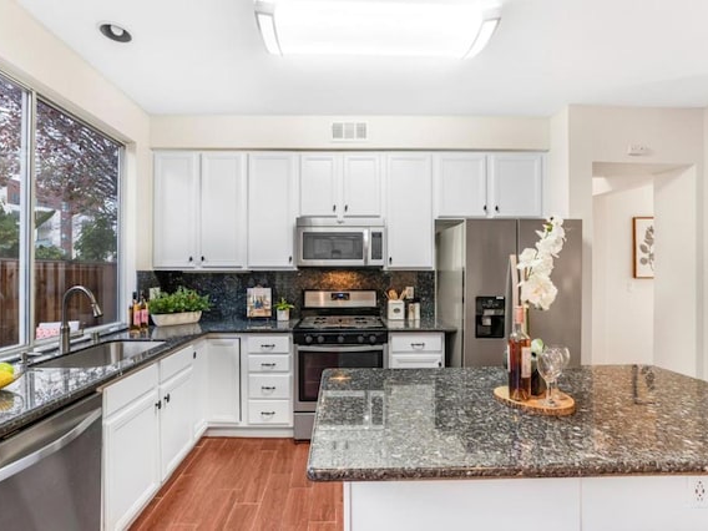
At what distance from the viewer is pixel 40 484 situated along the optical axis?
1363 millimetres

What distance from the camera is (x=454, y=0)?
191cm

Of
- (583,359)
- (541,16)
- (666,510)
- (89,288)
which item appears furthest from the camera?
(583,359)

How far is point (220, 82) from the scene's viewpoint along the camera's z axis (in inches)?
111

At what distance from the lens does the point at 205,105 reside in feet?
10.5

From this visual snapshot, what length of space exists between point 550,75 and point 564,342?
1960 millimetres

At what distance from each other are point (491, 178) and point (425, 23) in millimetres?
1765

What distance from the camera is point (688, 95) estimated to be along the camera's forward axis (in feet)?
10.2

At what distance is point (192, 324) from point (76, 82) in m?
1.93

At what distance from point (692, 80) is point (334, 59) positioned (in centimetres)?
260

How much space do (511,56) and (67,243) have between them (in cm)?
319

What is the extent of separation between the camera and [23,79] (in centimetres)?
208

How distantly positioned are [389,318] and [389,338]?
45 centimetres

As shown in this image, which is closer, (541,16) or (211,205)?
(541,16)

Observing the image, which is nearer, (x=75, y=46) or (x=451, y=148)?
(x=75, y=46)

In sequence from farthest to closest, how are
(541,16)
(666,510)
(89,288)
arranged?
(89,288) > (541,16) > (666,510)

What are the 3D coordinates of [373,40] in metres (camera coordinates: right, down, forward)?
(0.11, -1.31, 2.24)

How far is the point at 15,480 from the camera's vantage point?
1.25 meters

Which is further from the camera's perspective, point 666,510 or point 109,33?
point 109,33

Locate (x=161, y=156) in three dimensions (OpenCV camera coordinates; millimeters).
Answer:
(-1748, -987, 3434)

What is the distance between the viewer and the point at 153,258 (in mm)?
3435

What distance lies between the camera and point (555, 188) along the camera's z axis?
3.44 metres

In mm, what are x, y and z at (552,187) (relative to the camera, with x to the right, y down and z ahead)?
(1766, -692, 3479)
